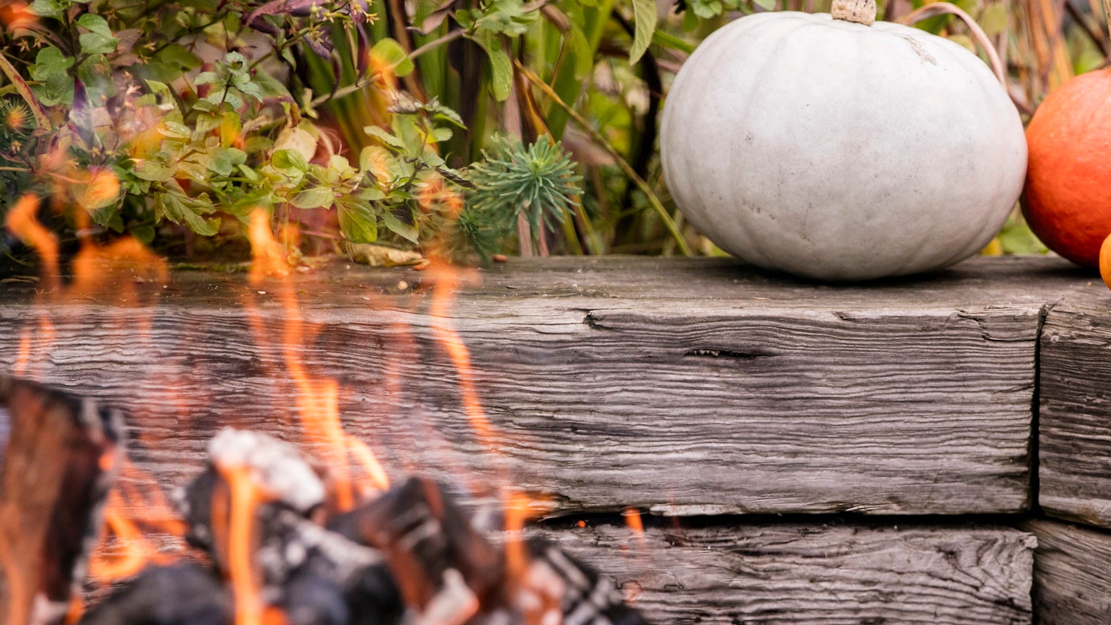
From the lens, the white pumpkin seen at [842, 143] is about 1.4 meters away.
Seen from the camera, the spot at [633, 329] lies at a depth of 1.4 meters.
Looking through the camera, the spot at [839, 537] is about 1.4 meters away.
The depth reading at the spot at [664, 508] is 1.4 meters.
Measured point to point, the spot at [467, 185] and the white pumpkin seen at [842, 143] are 0.3 meters apart.
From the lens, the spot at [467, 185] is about 1.5 meters away.
